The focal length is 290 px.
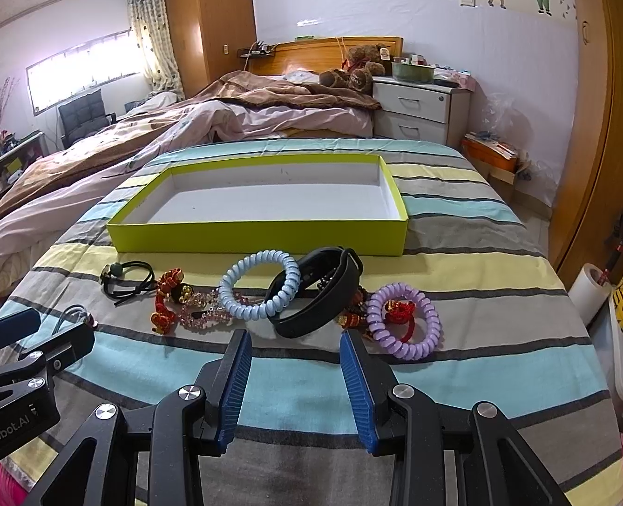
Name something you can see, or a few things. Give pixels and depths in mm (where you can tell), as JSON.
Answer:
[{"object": "paper roll", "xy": [591, 288]}, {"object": "empty yellow-green box", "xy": [258, 235], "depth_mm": 224}, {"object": "light blue coil band", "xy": [259, 291]}, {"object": "black wristband", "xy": [316, 295]}, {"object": "purple coil band", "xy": [405, 321]}]

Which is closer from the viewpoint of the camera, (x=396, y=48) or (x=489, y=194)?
(x=489, y=194)

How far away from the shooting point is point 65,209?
1.714 feet

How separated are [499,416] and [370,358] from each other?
0.166ft

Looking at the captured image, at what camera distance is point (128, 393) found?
5.23 inches

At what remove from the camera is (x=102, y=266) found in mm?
234

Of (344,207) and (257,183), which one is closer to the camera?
(344,207)

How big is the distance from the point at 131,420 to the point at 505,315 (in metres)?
0.225

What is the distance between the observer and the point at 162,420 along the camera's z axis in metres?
0.060

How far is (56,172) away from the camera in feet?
2.337

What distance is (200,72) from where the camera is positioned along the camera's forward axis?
6.709 feet

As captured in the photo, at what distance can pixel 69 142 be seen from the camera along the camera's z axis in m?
1.711

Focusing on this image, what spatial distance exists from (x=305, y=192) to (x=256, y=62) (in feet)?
8.035

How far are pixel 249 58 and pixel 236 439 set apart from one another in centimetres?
275.7

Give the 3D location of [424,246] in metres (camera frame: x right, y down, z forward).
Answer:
(0.099, -0.006, 0.236)

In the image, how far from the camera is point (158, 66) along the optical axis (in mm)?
2124

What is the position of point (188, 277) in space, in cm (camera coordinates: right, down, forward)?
(-10.0, 2.0, 21.9)
